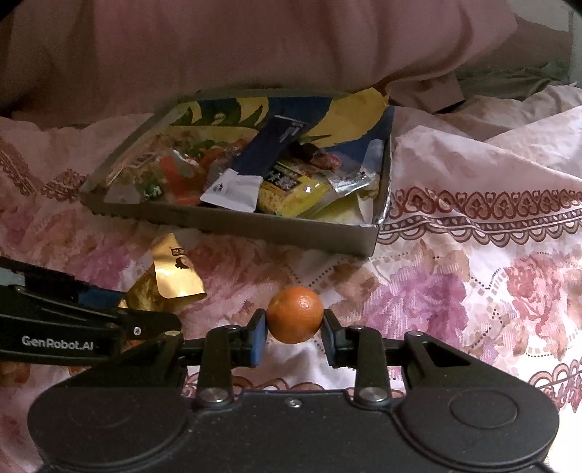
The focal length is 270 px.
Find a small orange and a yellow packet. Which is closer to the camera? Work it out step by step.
Small orange: at (295, 311), depth ≈ 12.7 cm
Yellow packet: at (170, 285), depth ≈ 16.6 cm
Compare the depths: 12.7 < 16.6
Closer to the camera: small orange
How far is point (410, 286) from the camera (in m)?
0.189
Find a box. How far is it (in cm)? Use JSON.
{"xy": [356, 240], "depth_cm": 19.6}
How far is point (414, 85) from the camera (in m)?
0.378
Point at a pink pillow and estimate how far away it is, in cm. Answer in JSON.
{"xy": [112, 58], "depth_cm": 42.4}
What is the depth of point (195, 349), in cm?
8.5
